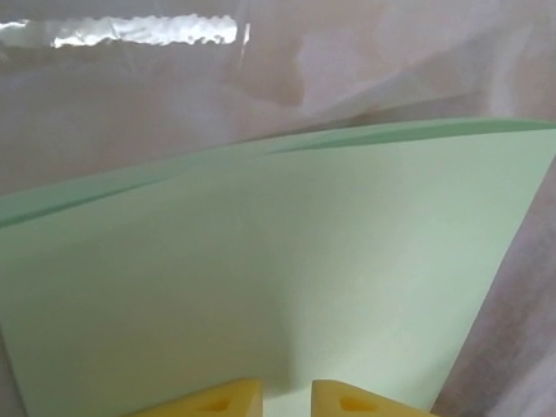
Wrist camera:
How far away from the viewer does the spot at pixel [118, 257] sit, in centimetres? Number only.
6.4

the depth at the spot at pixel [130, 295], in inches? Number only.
2.7

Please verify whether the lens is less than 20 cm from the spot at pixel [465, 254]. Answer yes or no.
yes

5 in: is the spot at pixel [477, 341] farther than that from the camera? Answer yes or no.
yes

